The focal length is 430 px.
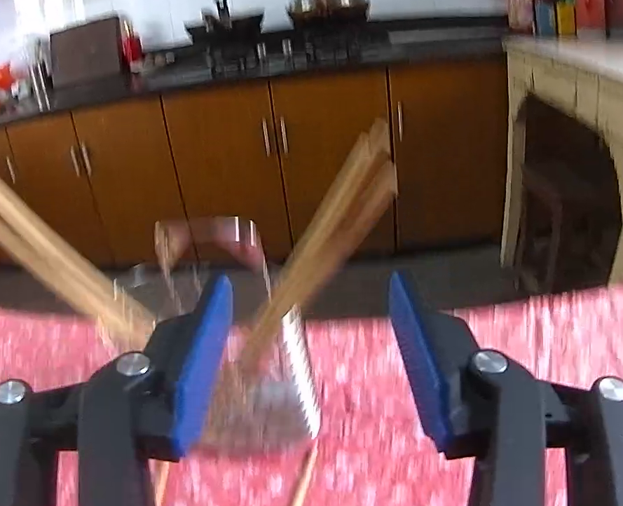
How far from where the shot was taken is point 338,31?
1379mm

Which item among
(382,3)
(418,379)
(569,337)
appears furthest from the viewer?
(382,3)

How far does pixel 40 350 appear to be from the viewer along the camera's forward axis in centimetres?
42.9

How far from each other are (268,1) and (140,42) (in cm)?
60.9

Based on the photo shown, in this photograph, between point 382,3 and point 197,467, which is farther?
point 382,3

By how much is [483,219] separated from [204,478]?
141.3 centimetres

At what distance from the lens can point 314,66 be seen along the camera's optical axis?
1.221 m

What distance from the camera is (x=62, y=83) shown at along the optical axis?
1.705 m

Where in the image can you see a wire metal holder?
[265,393]

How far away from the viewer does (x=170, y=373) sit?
0.083 meters

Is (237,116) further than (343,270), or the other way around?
(343,270)

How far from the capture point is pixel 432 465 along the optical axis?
0.957 ft

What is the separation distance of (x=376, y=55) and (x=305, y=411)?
1.216 metres

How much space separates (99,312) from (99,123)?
4.297 feet

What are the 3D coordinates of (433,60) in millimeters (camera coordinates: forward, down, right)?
(1186, -577, 378)

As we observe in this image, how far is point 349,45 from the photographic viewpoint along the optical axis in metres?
1.394

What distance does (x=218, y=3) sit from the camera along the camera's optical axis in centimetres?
130.2

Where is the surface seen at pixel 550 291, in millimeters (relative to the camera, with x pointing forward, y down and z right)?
(1105, 137, 682)
